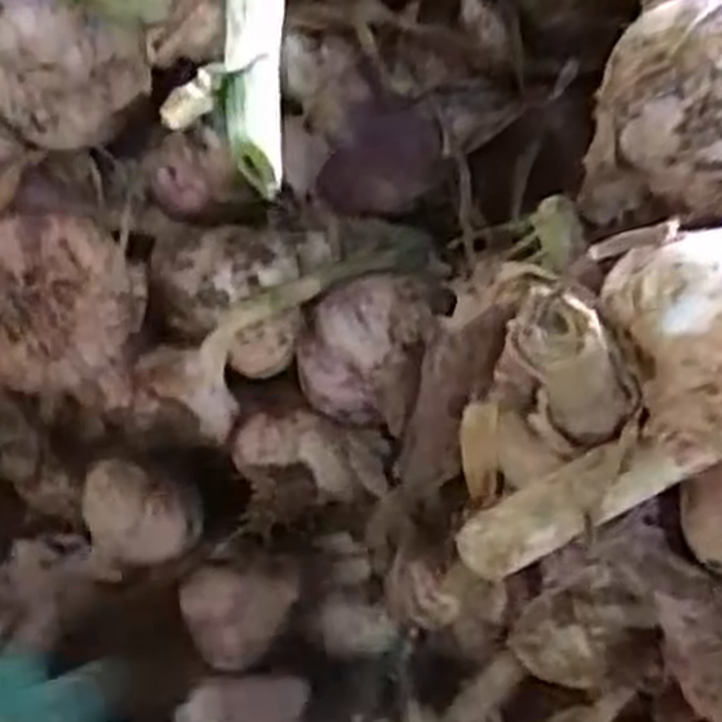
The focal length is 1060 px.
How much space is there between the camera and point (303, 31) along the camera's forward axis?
30.0 centimetres

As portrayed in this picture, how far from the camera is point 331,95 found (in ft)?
1.00

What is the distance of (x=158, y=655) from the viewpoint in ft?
1.27

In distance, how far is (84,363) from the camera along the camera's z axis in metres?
0.33

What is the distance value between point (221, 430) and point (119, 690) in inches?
3.79

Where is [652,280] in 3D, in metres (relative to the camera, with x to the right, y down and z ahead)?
(0.053, -0.014, 0.207)

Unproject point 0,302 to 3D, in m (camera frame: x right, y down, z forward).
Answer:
(-0.106, -0.017, 0.302)

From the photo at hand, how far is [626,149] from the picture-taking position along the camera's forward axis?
0.23 m

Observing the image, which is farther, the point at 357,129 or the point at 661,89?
the point at 357,129

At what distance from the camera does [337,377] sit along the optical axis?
0.32 m

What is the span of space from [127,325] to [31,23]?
9.3 cm

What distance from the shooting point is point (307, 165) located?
31.4 centimetres

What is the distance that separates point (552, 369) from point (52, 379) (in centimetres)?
17.5

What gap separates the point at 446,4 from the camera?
303 mm

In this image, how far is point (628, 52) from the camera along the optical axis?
0.23m

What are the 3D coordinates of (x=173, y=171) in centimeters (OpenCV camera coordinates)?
(-5.8, -5.8, 32.5)

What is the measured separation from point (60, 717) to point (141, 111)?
0.20 m

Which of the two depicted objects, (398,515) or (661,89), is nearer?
(661,89)

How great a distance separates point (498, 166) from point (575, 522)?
0.396 ft
